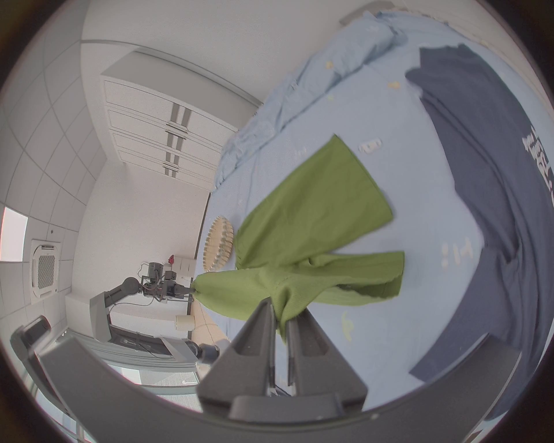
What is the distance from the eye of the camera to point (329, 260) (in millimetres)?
269

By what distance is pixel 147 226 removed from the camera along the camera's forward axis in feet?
8.422

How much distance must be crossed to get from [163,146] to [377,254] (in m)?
2.168

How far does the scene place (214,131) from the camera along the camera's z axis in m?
1.255

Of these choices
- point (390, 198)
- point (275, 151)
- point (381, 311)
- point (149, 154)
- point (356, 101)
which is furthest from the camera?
point (149, 154)

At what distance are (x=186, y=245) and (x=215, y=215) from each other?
2621 mm

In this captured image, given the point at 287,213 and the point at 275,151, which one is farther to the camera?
the point at 275,151

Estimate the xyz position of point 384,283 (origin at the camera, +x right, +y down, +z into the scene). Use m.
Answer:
(0.163, 0.092, 0.185)

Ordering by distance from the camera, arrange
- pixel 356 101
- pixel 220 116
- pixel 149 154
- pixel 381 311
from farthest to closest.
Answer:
pixel 149 154 > pixel 220 116 > pixel 356 101 > pixel 381 311

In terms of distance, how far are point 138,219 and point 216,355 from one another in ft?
11.191

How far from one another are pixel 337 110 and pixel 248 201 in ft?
1.588

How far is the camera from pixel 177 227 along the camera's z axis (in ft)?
9.668

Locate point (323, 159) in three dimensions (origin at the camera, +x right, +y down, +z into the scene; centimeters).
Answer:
(12.0, -15.9, 35.3)

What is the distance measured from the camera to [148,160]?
5.423 feet

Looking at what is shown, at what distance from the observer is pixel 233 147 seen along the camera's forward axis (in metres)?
0.950

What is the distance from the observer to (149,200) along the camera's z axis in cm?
256.7

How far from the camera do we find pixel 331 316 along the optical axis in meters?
0.240

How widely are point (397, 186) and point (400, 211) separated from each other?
0.045 metres

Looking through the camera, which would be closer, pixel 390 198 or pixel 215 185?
pixel 390 198

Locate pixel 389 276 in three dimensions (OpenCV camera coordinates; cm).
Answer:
(16.7, 8.0, 18.1)

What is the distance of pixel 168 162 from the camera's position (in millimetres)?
1720

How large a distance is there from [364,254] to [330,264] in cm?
6.6

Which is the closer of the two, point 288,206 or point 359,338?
point 359,338
